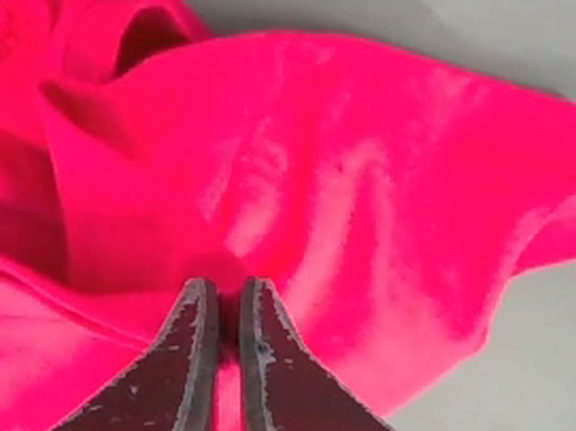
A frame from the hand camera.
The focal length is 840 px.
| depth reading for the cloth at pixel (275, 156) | 22.8 cm. |
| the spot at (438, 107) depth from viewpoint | 23.2 cm. |
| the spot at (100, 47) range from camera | 21.1 cm. |
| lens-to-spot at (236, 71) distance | 21.8 cm. |
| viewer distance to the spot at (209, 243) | 23.4 cm. |
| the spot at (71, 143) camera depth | 21.7 cm. |
